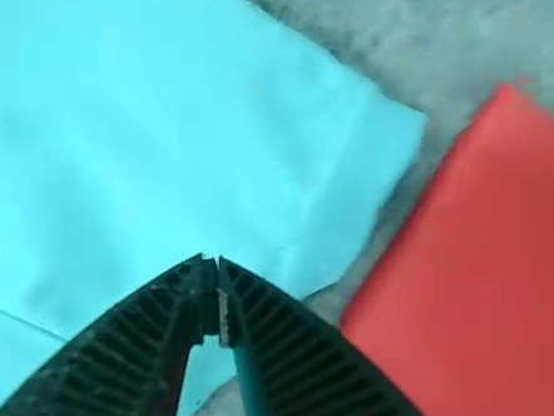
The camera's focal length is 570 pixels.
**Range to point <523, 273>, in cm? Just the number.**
18.4

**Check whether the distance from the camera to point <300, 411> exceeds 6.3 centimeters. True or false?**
true

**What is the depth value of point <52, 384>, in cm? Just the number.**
9.0

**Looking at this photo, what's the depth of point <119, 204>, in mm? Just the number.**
181

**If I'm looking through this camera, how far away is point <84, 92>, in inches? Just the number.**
6.6

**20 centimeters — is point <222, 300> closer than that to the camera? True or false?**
true

